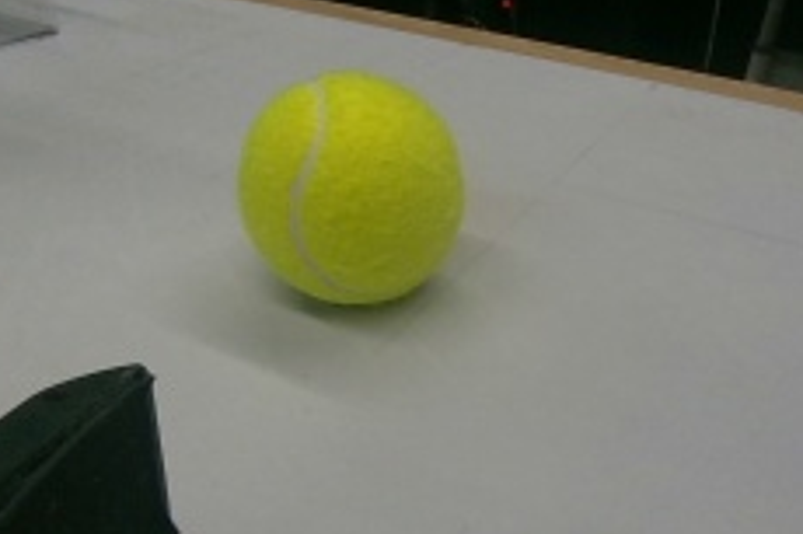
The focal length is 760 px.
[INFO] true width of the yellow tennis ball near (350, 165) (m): 0.061
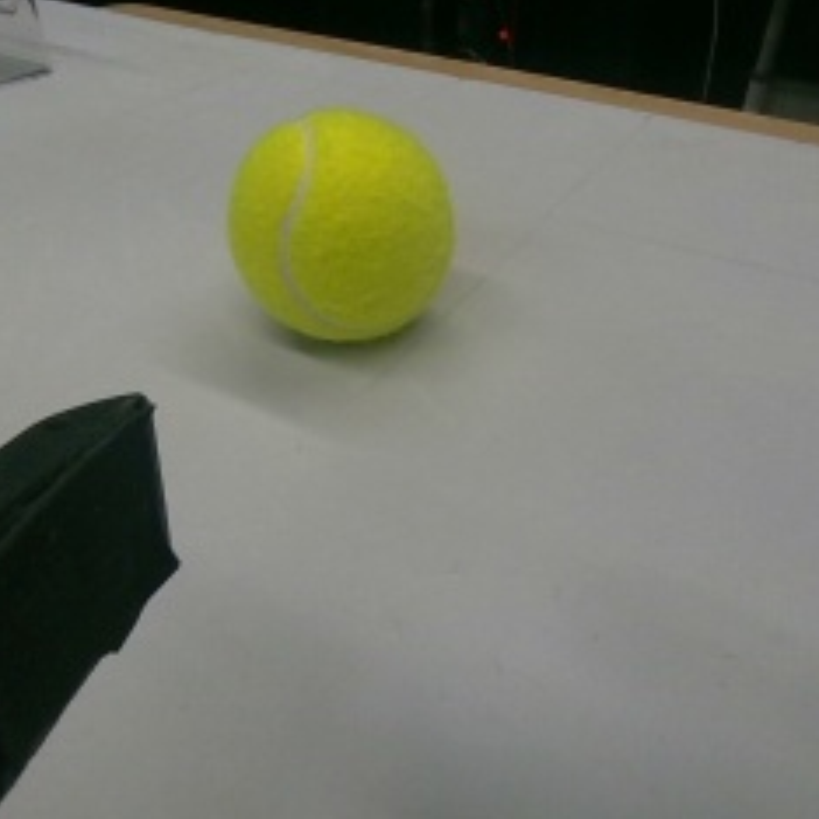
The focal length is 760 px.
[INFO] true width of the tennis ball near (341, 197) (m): 0.061
